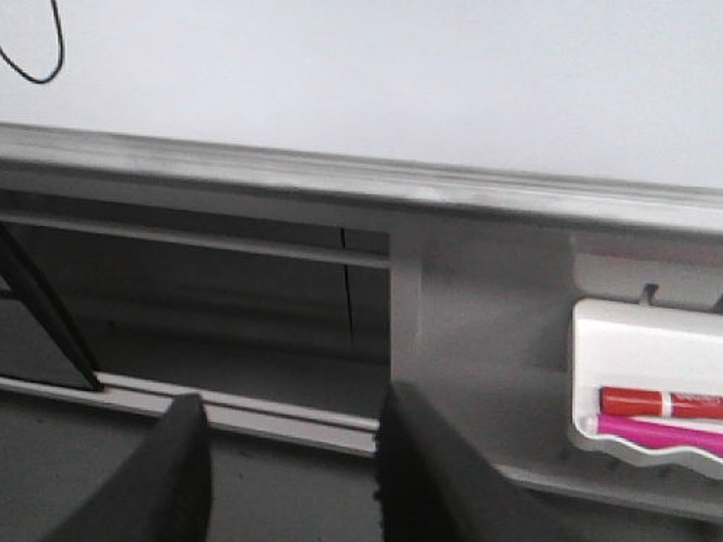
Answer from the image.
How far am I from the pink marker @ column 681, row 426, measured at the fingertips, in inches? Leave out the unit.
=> 14.1
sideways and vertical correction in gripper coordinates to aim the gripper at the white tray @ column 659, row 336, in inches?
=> right by 8.5, down by 4.9
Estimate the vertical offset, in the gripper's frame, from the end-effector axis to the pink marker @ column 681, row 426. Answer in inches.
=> down by 6.3
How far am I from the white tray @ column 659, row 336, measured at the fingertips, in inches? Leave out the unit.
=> 14.6
